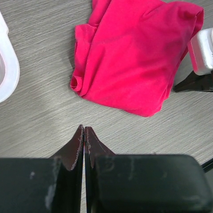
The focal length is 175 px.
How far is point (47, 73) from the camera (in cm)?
28.5
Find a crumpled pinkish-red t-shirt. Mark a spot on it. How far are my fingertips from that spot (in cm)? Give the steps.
Where the fingertips would meet: pixel (85, 128), depth ~ 14.9 cm
Crumpled pinkish-red t-shirt: pixel (133, 58), depth ~ 26.4 cm
Ahead = object depth - fingertip depth = 26.4 - 14.9 = 11.5 cm
Right of the fingertips ~ 7.0 cm
Down from the fingertips ~ -9.3 cm
Straight-line distance = sqrt(ahead**2 + right**2 + down**2) = sqrt(11.5**2 + 7.0**2 + (-9.3)**2) = 16.4 cm
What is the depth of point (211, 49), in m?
0.166
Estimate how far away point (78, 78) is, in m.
0.264
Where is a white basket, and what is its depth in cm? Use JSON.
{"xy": [5, 66], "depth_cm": 17.3}
